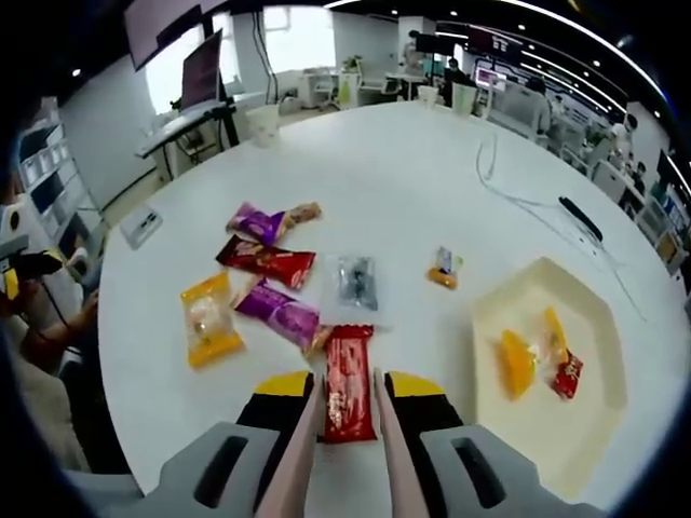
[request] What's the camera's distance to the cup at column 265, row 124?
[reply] 0.372m
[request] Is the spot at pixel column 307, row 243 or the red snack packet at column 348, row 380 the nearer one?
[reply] the red snack packet at column 348, row 380
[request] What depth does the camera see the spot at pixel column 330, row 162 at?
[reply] 0.330m
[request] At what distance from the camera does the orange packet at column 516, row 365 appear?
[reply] 0.114m
